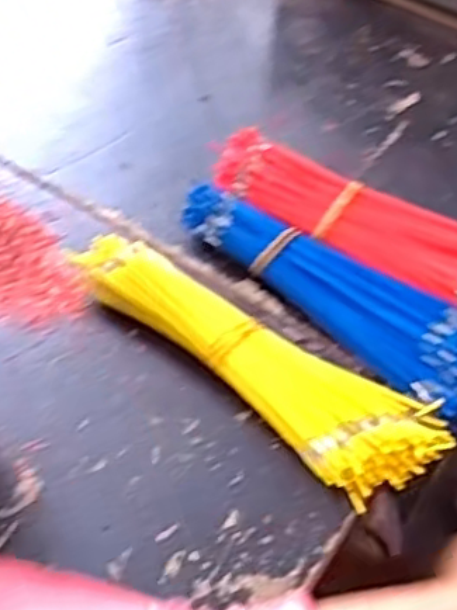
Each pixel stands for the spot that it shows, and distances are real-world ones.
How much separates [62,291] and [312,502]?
0.756 ft

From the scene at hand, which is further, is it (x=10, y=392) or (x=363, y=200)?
(x=363, y=200)

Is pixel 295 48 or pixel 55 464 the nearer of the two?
pixel 55 464

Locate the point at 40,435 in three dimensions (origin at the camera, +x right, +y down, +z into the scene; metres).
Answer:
(-0.114, 0.078, 0.530)

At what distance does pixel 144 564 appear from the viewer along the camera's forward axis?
472mm

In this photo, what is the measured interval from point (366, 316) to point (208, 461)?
5.77 inches

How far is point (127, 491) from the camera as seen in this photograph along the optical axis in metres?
0.503

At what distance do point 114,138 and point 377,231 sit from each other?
0.245m

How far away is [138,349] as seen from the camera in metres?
0.571

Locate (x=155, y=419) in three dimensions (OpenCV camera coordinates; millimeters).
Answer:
(-45, 71, 536)

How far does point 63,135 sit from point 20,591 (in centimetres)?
49.7

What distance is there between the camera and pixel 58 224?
0.638 meters

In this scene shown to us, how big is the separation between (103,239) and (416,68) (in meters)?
0.392

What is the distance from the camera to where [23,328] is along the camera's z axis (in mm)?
581

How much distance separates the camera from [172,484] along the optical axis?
0.508 metres

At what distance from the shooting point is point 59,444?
525mm

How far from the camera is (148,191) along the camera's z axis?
2.200 ft

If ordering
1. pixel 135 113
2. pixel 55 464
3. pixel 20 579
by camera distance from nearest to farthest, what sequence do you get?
1. pixel 20 579
2. pixel 55 464
3. pixel 135 113

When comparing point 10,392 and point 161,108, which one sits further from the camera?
point 161,108

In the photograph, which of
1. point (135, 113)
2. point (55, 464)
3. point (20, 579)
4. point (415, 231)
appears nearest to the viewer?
point (20, 579)

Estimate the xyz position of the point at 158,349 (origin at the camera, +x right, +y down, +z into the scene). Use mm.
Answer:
(-46, 29, 571)

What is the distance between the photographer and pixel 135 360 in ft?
1.856

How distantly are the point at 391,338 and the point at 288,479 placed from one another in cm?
12.1
